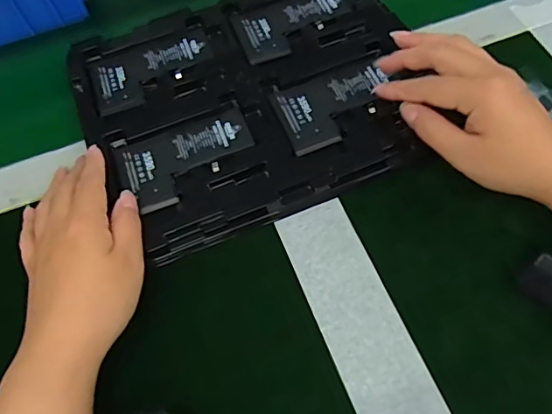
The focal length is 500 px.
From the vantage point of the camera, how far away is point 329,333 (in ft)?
1.069

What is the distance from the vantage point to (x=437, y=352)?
12.51 inches

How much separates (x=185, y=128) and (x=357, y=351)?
20.3 cm

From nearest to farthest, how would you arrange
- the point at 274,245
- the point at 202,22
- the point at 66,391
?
the point at 66,391 → the point at 274,245 → the point at 202,22

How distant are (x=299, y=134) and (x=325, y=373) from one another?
167 mm

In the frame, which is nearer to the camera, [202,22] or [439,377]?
[439,377]

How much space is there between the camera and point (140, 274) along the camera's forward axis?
0.317 metres

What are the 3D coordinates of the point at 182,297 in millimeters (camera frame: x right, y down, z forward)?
(-61, 57, 325)

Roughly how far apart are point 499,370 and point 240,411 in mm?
158

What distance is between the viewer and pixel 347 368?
31.7 cm

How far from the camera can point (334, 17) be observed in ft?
1.392

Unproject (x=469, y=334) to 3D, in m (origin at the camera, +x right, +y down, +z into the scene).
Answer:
(0.121, 0.079, 0.320)

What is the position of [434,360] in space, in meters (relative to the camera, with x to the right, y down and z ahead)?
(0.097, 0.093, 0.316)

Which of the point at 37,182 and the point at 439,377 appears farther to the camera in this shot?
the point at 37,182

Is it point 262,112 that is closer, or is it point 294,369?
point 294,369

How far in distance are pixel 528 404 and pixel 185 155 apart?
273 mm

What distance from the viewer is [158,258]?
329mm

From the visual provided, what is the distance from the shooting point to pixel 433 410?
0.304 m

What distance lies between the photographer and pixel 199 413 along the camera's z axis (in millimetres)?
300

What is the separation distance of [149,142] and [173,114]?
0.031 meters

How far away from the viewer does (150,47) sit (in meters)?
0.426

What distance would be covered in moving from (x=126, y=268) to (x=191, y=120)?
0.438ft

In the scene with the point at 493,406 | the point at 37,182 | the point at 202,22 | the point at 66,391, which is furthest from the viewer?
the point at 202,22
